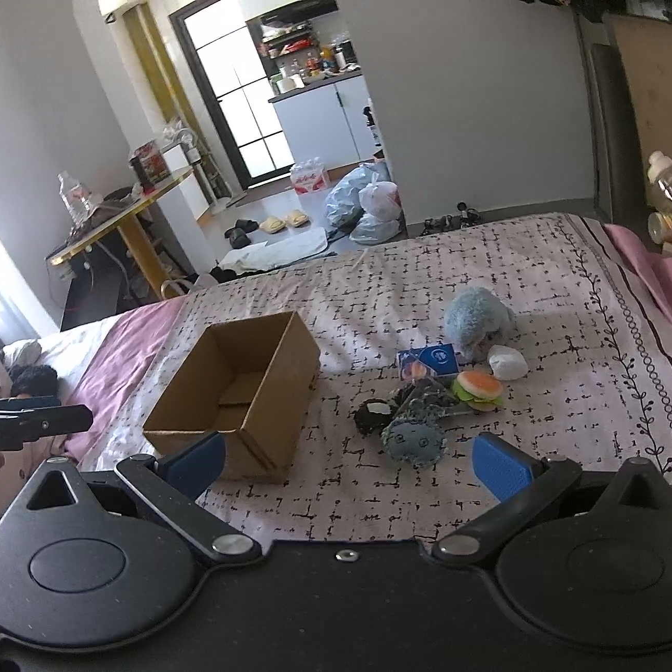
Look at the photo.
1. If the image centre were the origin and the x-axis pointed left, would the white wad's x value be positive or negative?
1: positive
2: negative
2: negative
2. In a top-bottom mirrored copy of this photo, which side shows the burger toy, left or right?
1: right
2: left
1: right
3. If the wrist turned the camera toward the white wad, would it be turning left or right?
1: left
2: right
2: right
